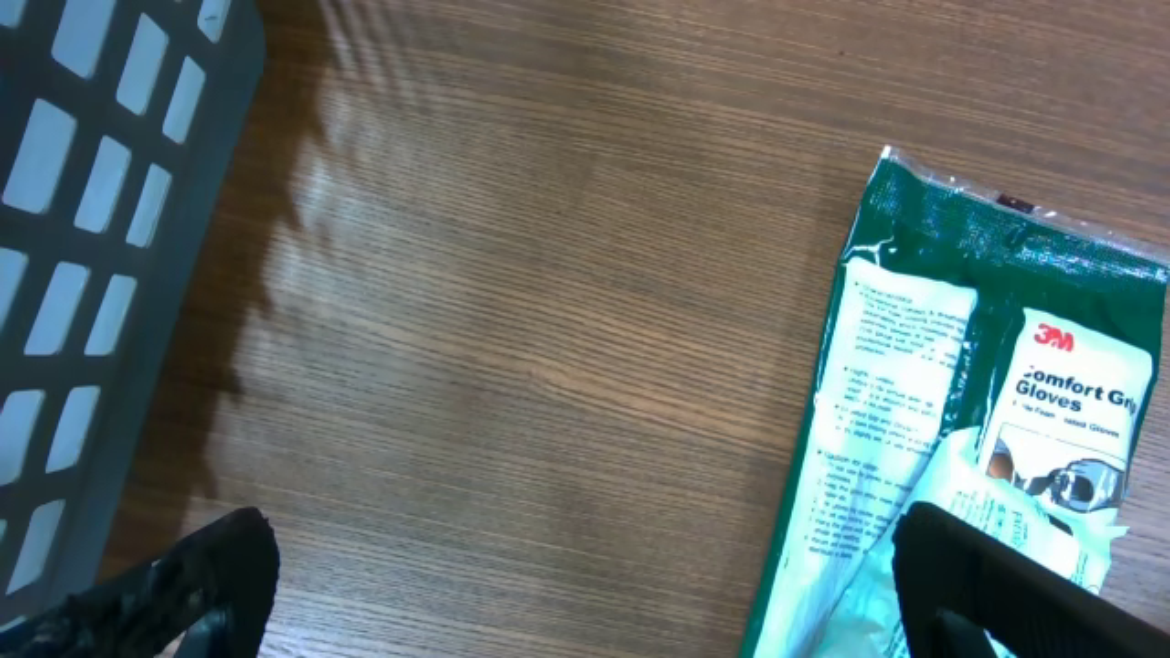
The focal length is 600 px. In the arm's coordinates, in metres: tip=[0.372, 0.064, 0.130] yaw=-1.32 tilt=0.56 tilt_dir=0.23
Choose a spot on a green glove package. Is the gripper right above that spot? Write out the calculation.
Green glove package: at (993, 340)
Going straight down, the gripper lands at: (579, 451)
Offset right in the image ≈ 0.162 m
Offset up in the image ≈ 0.045 m
Image right, in the arm's axes = (cos(yaw), sin(yaw)) = (cos(-1.32), sin(-1.32)) = (0.248, -0.969)
Image up, in the arm's axes = (-sin(yaw), cos(yaw)) = (0.969, 0.248)
Move = offset right * image right + offset up * image up = 0.162 * (0.248, -0.969) + 0.045 * (0.969, 0.248) = (0.084, -0.146) m
Target = tip + move = (0.372, 0.064) + (0.084, -0.146) = (0.456, -0.082) m
Distance to move = sqrt(0.084^2 + (-0.146)^2) = 0.168 m
Lined up (within 0.02 m)? 0.168 >= 0.02, so no
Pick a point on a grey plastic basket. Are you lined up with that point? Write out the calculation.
Grey plastic basket: at (128, 72)
Going straight down, the gripper lands at: (579, 451)
Offset right in the image ≈ -0.128 m
Offset up in the image ≈ 0.112 m
Image right, in the arm's axes = (cos(yaw), sin(yaw)) = (cos(-1.32), sin(-1.32)) = (0.248, -0.969)
Image up, in the arm's axes = (-sin(yaw), cos(yaw)) = (0.969, 0.248)
Move = offset right * image right + offset up * image up = -0.128 * (0.248, -0.969) + 0.112 * (0.969, 0.248) = (0.077, 0.152) m
Target = tip + move = (0.372, 0.064) + (0.077, 0.152) = (0.449, 0.216) m
Distance to move = sqrt(0.077^2 + 0.152^2) = 0.170 m
Lined up (within 0.02 m)? 0.170 >= 0.02, so no
